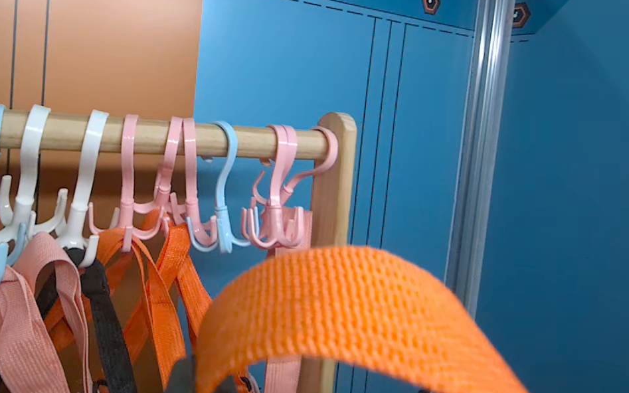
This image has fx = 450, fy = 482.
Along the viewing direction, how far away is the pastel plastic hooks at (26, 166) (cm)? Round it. 31 centimetres
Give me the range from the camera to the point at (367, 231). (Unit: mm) 857 millimetres
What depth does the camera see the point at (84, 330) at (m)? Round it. 0.33 metres
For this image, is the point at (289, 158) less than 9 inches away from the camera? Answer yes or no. No
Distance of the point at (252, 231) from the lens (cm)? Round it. 42 centimetres
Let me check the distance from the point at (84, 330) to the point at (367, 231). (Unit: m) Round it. 0.59 metres
